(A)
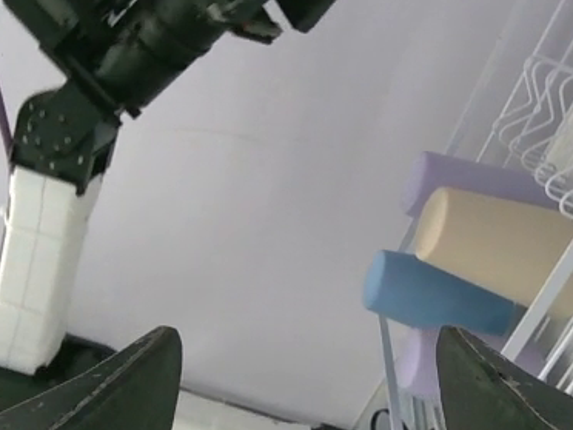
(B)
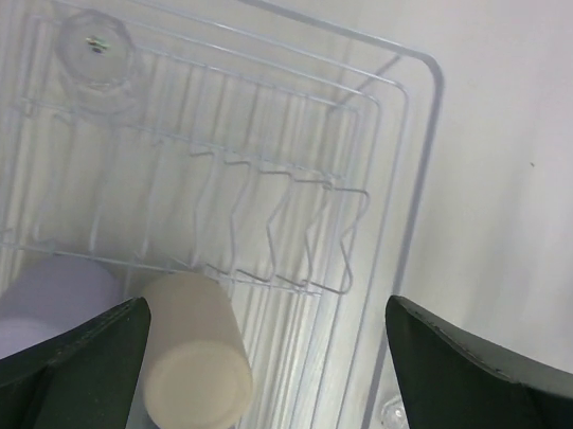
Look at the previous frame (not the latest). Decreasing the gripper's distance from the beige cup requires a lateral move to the right.
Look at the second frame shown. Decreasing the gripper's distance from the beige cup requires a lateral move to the left.
